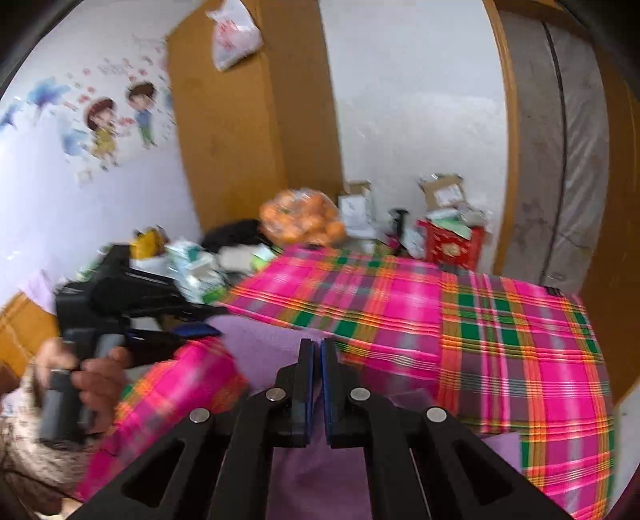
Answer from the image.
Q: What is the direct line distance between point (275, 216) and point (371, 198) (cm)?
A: 74.1 cm
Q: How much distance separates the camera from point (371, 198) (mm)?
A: 1374 mm
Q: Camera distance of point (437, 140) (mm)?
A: 1008 mm
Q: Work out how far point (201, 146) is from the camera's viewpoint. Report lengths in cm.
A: 111.2 cm
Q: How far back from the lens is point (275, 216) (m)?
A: 0.861 m
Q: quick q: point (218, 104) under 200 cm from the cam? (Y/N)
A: Y
